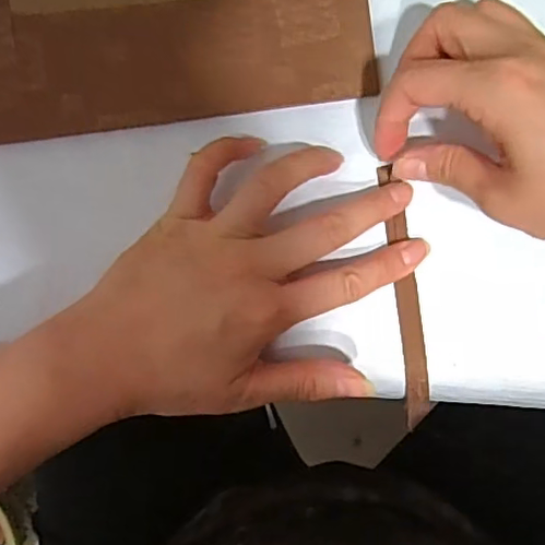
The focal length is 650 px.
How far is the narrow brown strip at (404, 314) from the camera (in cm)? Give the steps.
Edge pixels: (389, 166), (417, 424)
True span: about 13.3 cm
Span in the image = sqrt((417 - 389)^2 + (424 - 166)^2) = 260 px
Depth = focal length * true span / span in the image = 650 * 13.3 / 260 = 33.2 cm
